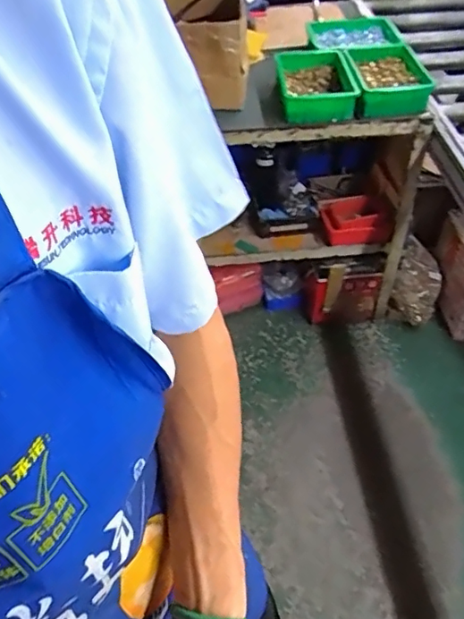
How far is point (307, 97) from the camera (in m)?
1.289
